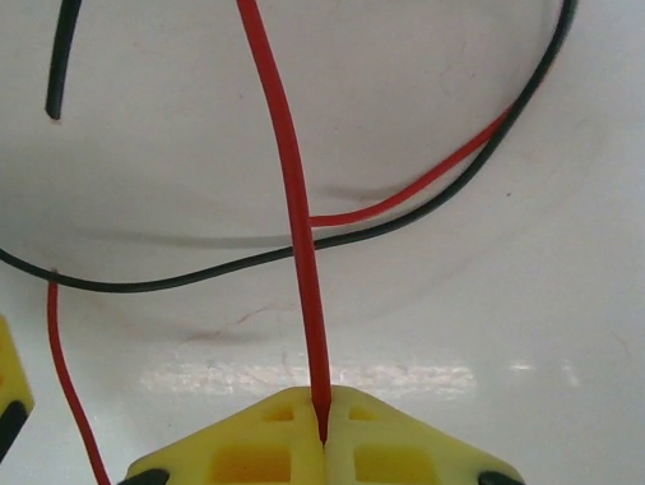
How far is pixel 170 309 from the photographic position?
180mm

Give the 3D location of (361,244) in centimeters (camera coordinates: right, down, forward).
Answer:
(1.3, 0.1, 16.5)

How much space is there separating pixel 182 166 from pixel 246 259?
3.8 cm

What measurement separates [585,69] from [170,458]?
5.78 inches

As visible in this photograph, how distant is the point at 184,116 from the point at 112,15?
3.9 cm

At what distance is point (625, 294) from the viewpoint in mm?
157

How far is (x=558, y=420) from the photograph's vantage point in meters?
0.17

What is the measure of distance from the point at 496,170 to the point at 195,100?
0.10 meters

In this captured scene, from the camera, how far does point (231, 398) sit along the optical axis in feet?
0.61

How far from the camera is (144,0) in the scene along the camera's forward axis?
6.16 inches

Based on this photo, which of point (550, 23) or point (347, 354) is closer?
point (550, 23)

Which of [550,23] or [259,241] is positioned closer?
[550,23]

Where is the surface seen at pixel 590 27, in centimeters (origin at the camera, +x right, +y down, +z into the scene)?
(7.6, -6.1, 14.2)

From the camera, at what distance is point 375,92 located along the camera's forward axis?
6.04 inches

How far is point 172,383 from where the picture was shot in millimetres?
187

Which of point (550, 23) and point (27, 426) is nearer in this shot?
point (550, 23)

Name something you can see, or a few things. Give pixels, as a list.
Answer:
- red cable (281, 121)
- black cable (268, 258)

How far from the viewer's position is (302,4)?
0.15 metres
